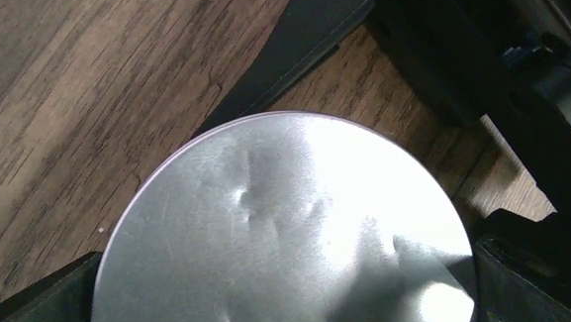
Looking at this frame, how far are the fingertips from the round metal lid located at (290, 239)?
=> Approx. 0.7 in.
